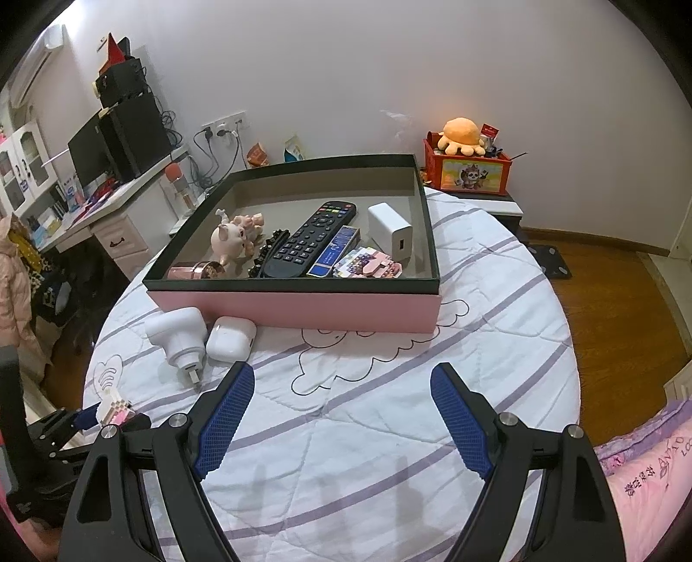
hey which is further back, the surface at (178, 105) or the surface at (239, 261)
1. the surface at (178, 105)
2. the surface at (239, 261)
1.
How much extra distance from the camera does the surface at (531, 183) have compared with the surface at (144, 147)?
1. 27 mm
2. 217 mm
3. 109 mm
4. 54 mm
2.
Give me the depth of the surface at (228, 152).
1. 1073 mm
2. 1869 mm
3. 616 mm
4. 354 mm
1.
